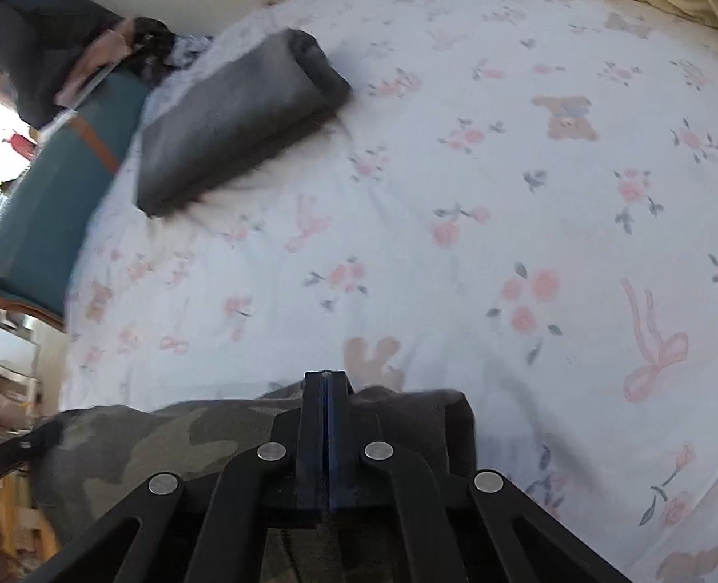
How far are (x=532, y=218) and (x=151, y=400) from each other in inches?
14.23

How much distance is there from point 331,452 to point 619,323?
0.171 metres

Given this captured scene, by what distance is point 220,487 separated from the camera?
0.062 meters

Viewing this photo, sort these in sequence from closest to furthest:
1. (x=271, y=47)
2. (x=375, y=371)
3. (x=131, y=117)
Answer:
(x=375, y=371) → (x=271, y=47) → (x=131, y=117)

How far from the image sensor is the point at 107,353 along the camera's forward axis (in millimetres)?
358

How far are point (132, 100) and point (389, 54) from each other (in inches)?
34.19

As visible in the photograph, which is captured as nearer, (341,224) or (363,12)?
(341,224)

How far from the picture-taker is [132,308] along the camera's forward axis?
0.369 metres

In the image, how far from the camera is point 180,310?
1.071 feet

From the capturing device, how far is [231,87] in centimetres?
33.6

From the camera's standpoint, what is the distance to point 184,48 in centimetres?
85.2

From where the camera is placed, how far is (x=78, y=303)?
1.350ft

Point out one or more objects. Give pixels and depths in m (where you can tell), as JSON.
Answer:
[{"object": "flowered bed sheet", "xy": [512, 226], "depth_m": 0.210}, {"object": "folded dark grey garment", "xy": [238, 122], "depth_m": 0.315}, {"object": "camouflage pants", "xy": [158, 443]}]

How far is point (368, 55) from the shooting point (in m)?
0.369

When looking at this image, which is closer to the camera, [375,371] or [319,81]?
[375,371]

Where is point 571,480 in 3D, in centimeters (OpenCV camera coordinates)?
(11.1, 9.5, 13.7)

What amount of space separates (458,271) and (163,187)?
0.332 meters

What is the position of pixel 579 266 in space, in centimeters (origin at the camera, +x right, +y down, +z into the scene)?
(13.2, -1.5, 18.0)
